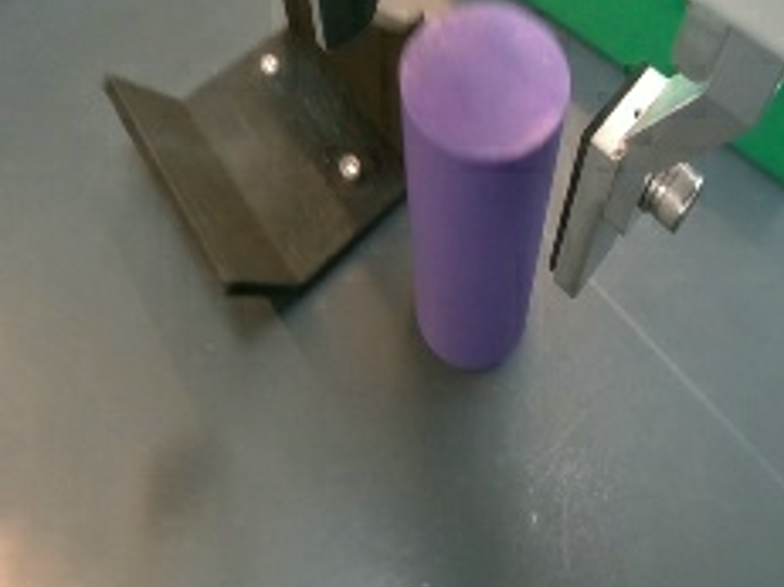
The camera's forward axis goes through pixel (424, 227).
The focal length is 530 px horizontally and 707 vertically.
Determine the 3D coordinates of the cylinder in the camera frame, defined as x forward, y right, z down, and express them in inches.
[6.0, 0.7, -1.2]
